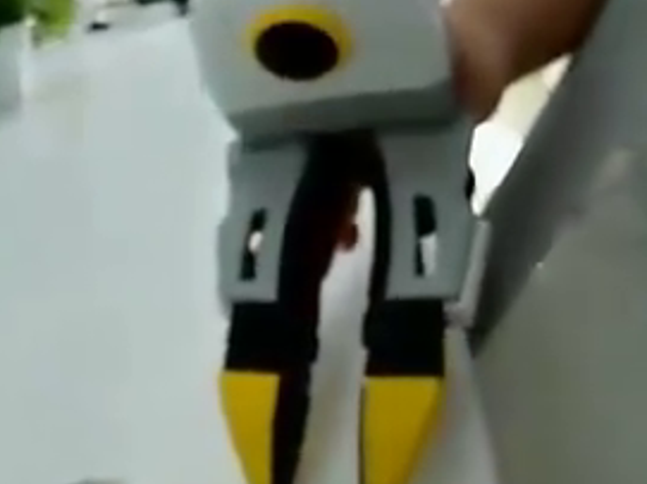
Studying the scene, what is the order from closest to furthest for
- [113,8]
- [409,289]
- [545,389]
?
[409,289]
[545,389]
[113,8]

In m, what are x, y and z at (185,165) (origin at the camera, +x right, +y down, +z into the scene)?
(-0.109, -0.063, 0.392)

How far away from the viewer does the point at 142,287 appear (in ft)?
0.826

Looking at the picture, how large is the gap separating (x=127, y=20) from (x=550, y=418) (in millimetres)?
2038

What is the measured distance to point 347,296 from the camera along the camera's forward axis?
24.5 cm

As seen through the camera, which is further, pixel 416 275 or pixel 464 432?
pixel 464 432

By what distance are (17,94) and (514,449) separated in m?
0.796

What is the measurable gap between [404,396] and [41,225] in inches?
11.43

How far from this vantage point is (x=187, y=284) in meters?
0.253

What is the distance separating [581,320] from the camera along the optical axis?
194mm

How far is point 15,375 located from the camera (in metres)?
0.194

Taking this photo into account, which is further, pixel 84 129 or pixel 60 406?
pixel 84 129

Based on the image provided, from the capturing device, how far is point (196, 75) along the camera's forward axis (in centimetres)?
69.8

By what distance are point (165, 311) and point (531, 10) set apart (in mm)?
236

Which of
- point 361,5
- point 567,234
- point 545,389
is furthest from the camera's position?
point 567,234

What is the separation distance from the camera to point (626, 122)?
0.194 metres

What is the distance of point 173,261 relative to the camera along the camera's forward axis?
0.893 ft

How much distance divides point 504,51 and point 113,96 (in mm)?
553

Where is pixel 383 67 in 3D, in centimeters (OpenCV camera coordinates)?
(1.7, -5.0, 13.8)

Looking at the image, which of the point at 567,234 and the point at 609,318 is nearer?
the point at 609,318

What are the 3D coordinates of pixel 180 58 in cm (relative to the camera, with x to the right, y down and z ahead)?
(-24.8, -33.3, 84.1)

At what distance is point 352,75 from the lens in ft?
0.459

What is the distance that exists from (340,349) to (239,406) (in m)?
0.074
